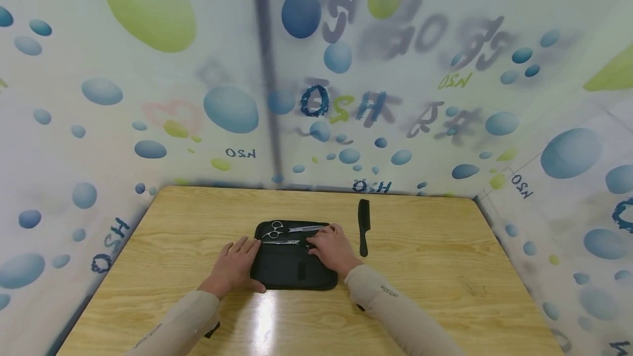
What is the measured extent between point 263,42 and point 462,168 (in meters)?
0.58

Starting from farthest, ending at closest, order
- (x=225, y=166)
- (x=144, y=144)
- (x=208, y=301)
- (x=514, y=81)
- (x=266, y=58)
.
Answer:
(x=225, y=166), (x=144, y=144), (x=514, y=81), (x=266, y=58), (x=208, y=301)

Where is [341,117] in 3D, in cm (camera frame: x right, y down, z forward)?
(4.7, -15.4, 54.0)

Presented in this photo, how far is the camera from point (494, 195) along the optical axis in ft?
2.35

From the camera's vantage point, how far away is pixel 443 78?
0.49 metres

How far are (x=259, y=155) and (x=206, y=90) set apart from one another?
0.688ft

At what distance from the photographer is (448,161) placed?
0.67m

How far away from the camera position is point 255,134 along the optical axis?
574 millimetres

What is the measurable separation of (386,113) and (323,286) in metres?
0.47

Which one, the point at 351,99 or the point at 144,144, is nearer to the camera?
the point at 351,99

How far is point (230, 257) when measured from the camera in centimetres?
50.4

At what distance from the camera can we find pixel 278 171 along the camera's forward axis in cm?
68.3

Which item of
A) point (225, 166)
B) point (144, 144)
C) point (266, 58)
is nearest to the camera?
point (266, 58)

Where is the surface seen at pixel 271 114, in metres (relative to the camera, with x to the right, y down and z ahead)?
(-0.112, -0.157, 0.528)

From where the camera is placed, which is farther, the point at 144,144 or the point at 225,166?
the point at 225,166

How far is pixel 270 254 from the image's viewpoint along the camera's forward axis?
1.892 ft

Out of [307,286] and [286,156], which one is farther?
[286,156]

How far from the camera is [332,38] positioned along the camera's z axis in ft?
1.39

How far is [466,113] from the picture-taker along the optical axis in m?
0.55

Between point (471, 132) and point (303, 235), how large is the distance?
20.33 inches

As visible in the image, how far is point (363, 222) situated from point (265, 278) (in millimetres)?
306

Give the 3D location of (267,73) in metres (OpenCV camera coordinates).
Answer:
(-0.104, -0.222, 0.453)

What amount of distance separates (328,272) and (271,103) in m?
0.45
